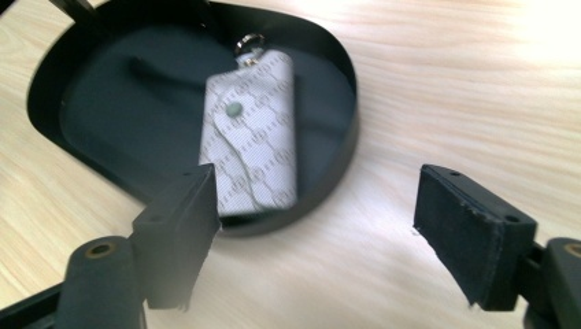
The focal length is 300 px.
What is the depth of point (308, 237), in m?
0.168
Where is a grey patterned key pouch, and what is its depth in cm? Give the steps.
Location: (248, 119)
Endpoints: (203, 130), (294, 127)
Span in the image = √((294 − 203)² + (130 − 127)²) = 91 px
True span ≈ 5.9 cm
Depth = focal length × true span / span in the image = 300 × 5.9 / 91 = 19.5 cm
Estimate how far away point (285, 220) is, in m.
0.165
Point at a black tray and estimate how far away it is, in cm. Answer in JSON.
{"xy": [115, 108], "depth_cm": 25.7}
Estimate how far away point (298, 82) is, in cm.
21.0
